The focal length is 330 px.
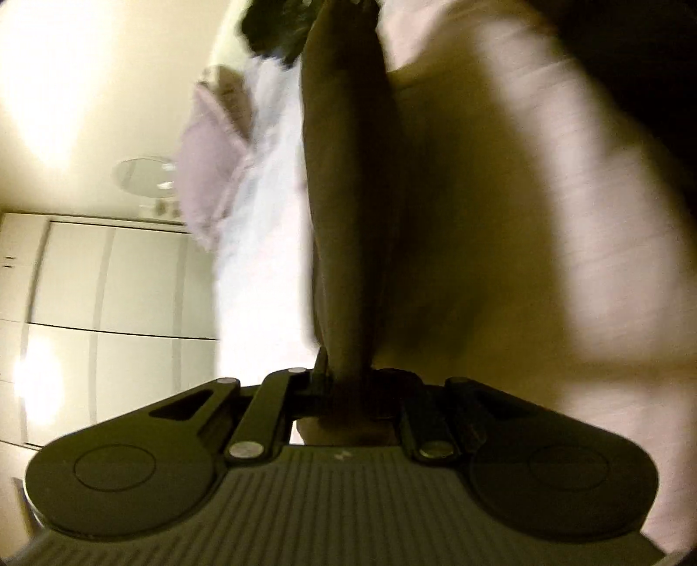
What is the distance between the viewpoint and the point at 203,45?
108.1 centimetres

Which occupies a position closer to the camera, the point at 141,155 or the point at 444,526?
the point at 444,526

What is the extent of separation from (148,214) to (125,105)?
1.060m

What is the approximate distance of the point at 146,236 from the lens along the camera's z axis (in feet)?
7.197

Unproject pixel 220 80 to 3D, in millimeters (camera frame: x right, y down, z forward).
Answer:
(-522, -863, 1069)

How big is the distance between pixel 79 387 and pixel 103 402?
0.703ft

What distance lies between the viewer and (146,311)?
2.042 meters

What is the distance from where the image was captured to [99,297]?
1.868 metres

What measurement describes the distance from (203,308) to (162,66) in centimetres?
168.8

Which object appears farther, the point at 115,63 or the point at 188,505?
the point at 115,63

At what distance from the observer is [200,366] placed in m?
2.119

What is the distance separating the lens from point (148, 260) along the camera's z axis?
84.82 inches

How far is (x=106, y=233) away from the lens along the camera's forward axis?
2016mm

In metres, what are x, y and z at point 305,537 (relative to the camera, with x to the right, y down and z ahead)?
(-0.007, 0.039, 0.040)

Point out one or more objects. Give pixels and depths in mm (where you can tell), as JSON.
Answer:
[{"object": "dark brown garment", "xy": [349, 196]}, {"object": "lilac pillow", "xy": [208, 173], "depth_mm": 1134}, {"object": "pink bedspread", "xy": [545, 173]}, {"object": "small round table", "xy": [143, 173], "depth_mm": 1804}]

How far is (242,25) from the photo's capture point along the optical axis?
54.4 cm

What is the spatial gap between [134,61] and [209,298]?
1.741 m

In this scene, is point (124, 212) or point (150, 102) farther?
point (124, 212)
